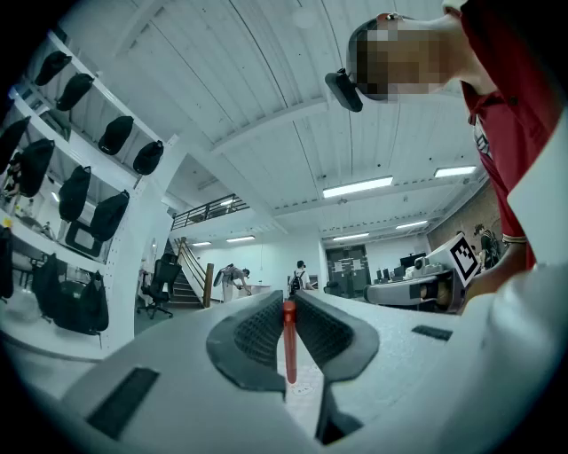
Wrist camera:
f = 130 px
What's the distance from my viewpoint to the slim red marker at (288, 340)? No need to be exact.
About 0.09 meters.
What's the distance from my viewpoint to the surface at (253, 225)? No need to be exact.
About 4.06 meters.
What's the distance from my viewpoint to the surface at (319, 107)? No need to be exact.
About 1.16 meters.
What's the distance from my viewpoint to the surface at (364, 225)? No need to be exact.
About 4.41 meters.
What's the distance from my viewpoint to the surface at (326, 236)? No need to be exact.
About 4.82 meters.
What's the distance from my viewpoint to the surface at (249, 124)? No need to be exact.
About 1.46 meters.
